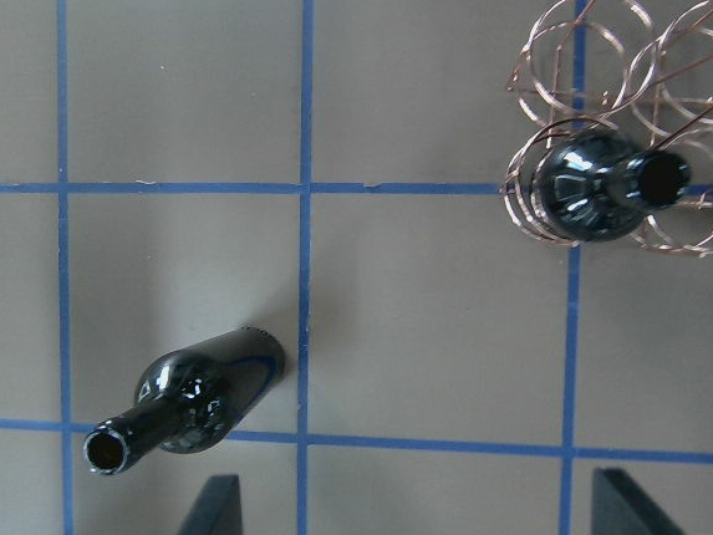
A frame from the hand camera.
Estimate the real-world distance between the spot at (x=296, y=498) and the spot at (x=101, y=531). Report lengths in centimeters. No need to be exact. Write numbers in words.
Twenty-one centimetres.
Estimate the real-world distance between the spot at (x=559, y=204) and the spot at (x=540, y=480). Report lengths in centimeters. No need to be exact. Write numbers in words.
Thirty centimetres.
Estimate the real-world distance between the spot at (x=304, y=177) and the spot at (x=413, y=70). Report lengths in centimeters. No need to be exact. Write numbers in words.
Fourteen centimetres.
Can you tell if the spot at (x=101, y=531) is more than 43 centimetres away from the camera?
Yes.
